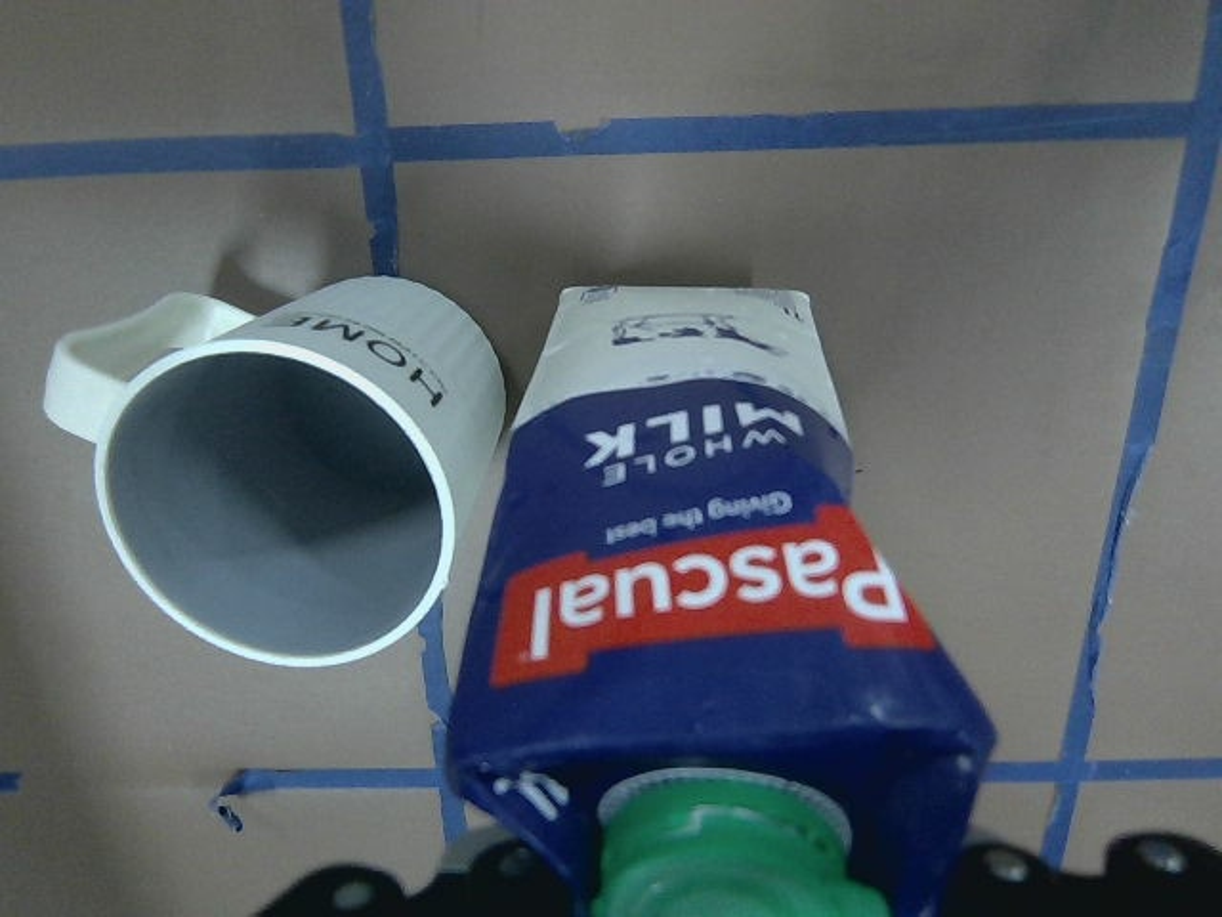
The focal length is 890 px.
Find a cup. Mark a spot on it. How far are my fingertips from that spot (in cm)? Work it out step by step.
Where the fingertips would meet: at (680, 778), depth ≈ 16.0 cm
Cup: at (291, 459), depth ≈ 28.6 cm
Forward = object depth - fingertip depth = 28.6 - 16.0 = 12.6 cm
Right of the fingertips ≈ -11.6 cm
Down from the fingertips ≈ -5.7 cm
Total distance = √(forward² + right² + down²) = √(12.6² + (-11.6)² + (-5.7)²) = 18.1 cm
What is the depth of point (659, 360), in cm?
19.6
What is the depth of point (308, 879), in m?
0.107
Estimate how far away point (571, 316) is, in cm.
24.5
